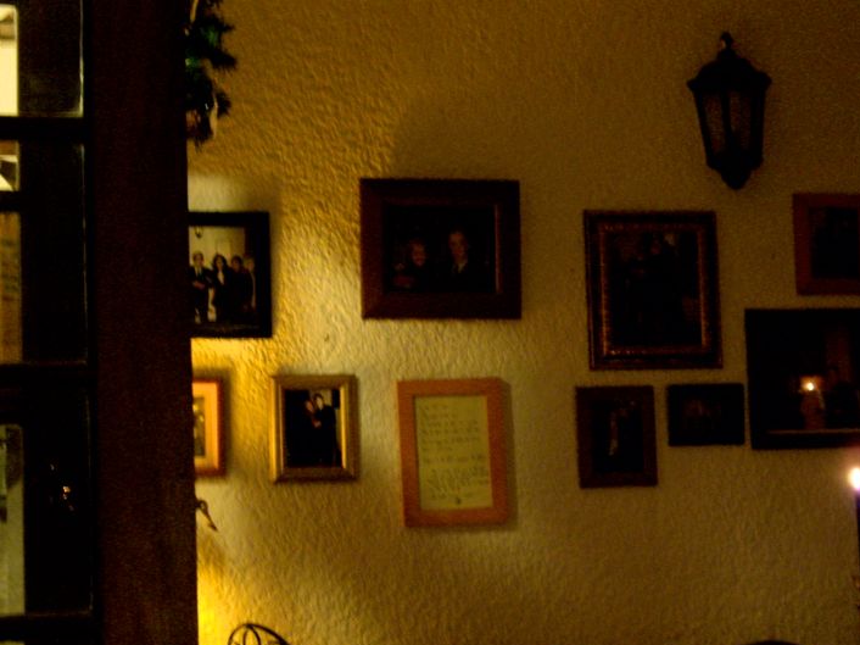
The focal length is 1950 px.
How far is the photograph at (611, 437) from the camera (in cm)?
497.9
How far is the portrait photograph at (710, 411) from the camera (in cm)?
503.6
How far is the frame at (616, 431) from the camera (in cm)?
497.9
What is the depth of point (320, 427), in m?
4.80
